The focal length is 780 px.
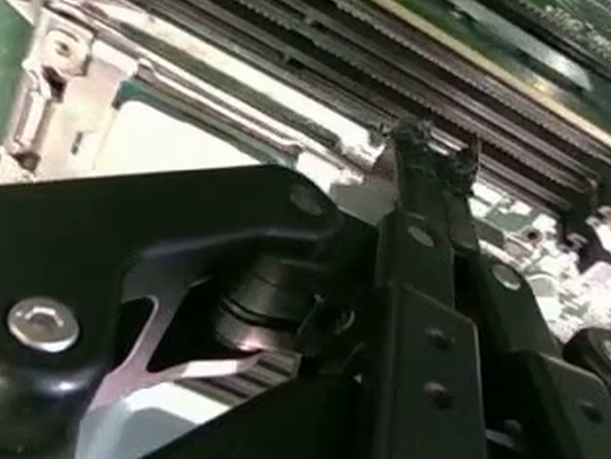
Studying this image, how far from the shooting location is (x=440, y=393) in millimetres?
82

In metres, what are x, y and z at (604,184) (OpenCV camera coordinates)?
(0.064, -0.010, 0.161)

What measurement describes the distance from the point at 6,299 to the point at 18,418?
1.1 centimetres

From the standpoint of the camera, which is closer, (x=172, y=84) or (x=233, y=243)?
(x=233, y=243)

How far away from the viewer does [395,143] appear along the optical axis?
0.150 meters

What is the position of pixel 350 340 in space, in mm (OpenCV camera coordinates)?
(6, 14, 99)

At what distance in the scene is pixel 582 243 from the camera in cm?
16.4

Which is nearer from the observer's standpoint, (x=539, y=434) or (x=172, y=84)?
(x=539, y=434)

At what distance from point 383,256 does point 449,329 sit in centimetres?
1.9

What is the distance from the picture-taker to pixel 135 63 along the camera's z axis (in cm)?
16.4

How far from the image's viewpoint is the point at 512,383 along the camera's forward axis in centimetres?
9.6

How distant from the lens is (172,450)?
0.071 meters

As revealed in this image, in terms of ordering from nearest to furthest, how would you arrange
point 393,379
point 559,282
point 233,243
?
point 393,379, point 233,243, point 559,282

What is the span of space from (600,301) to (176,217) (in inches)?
5.39

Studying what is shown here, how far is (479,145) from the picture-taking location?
160mm

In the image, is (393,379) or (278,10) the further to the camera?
(278,10)

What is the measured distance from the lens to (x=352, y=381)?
0.287 feet

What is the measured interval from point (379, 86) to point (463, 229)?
4.4 cm

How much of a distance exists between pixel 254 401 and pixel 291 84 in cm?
9.7

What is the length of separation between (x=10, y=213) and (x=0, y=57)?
10.6cm

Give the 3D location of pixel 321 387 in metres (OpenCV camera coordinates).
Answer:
(0.002, 0.017, 0.085)

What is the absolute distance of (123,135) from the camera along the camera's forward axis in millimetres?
176

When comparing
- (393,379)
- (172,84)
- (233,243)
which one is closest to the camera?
(393,379)
